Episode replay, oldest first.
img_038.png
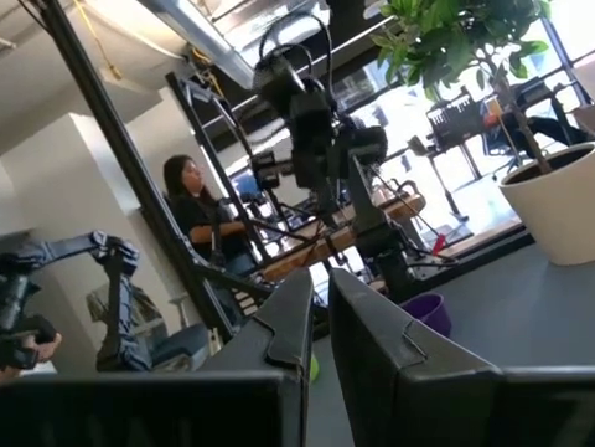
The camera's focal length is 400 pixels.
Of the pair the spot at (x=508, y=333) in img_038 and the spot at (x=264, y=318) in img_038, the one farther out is the spot at (x=508, y=333) in img_038.
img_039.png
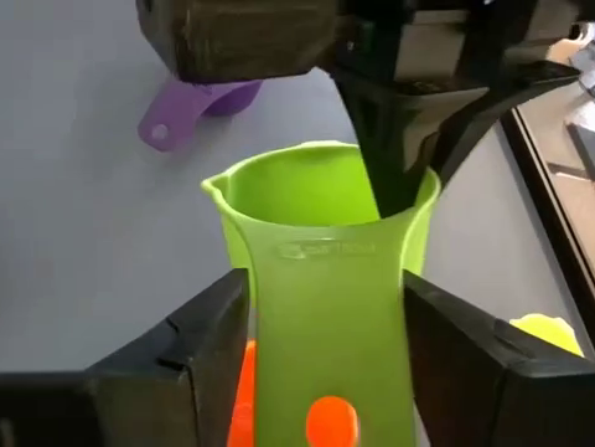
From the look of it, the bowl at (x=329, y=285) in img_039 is 0.10 meters from the camera.
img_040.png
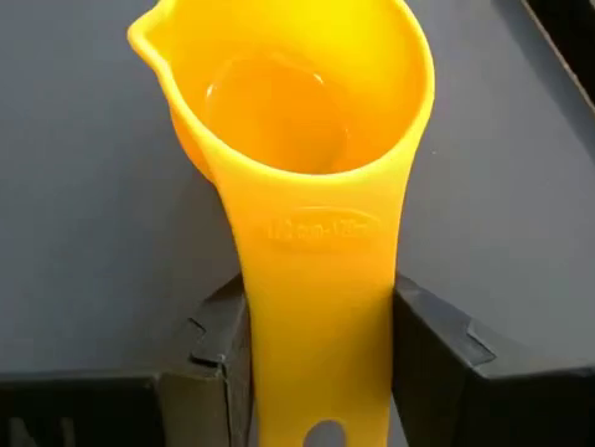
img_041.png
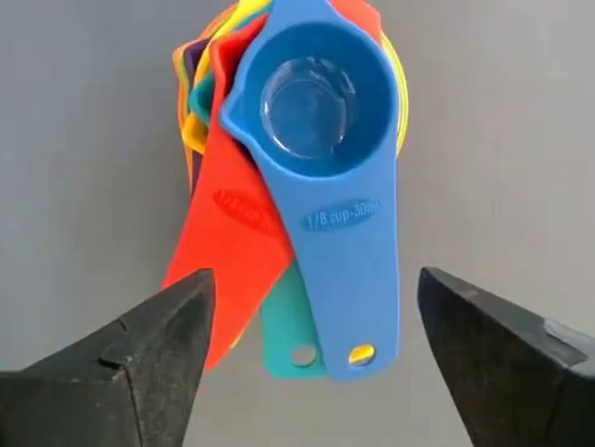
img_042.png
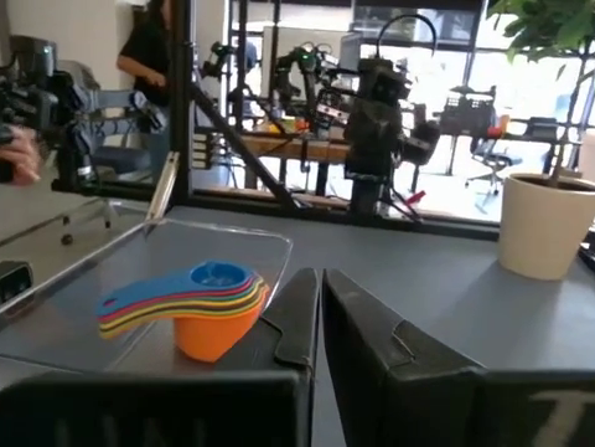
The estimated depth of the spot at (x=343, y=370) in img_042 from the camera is 0.08 meters.
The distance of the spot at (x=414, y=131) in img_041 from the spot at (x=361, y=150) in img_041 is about 0.09 meters.
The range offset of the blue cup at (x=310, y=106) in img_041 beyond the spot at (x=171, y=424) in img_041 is 0.07 meters.
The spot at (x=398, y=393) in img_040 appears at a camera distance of 0.09 meters.
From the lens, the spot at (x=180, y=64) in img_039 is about 0.08 meters away.
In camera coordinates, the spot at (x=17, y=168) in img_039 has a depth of 0.25 meters.
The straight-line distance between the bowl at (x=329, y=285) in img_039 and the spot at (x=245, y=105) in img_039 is 0.27 meters.
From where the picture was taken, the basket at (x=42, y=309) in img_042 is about 0.43 meters away.
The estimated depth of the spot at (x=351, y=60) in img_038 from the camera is 4.61 meters.
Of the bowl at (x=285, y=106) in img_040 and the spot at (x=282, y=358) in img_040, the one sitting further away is the bowl at (x=285, y=106) in img_040.
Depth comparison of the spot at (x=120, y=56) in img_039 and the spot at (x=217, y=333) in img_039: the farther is the spot at (x=120, y=56) in img_039.
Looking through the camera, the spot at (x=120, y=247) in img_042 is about 0.60 meters away.
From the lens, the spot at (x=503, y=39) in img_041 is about 0.22 meters away.
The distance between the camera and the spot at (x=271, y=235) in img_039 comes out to 0.11 meters.
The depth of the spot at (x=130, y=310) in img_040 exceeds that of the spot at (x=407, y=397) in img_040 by 0.04 meters.
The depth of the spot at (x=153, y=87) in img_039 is 0.33 meters.
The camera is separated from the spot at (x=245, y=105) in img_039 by 0.34 meters.
